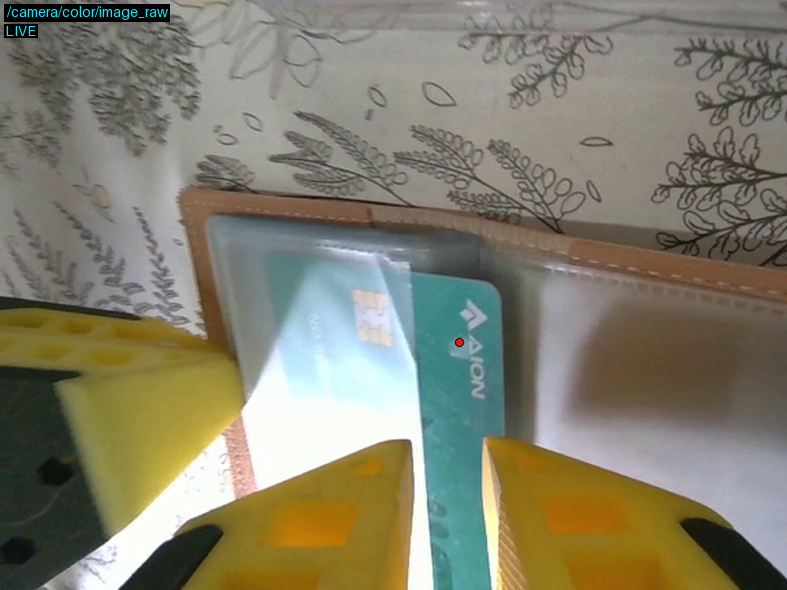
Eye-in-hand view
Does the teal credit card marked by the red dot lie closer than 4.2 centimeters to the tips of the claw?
yep

